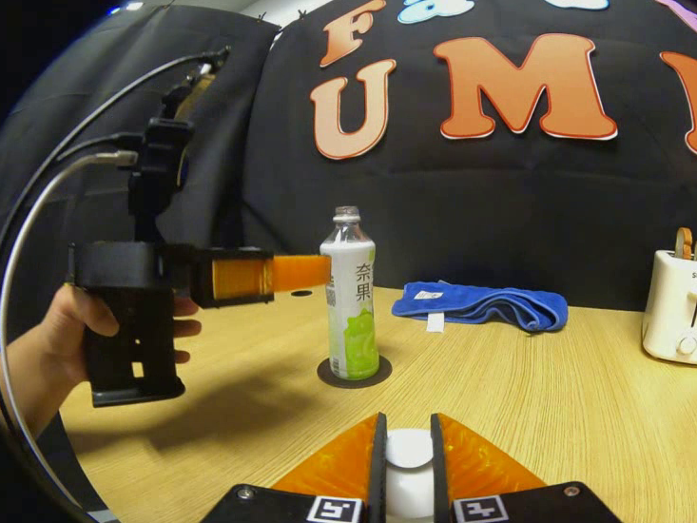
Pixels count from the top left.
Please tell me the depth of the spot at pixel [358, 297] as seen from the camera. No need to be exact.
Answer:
Depth: 30 centimetres.
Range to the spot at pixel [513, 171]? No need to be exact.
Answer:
Depth: 49 centimetres.
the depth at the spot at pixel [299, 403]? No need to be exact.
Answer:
About 28 centimetres from the camera.
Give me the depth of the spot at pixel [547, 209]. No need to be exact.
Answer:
46 centimetres from the camera.
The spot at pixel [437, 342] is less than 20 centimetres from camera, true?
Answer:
no
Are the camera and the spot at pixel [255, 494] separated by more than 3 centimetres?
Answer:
yes
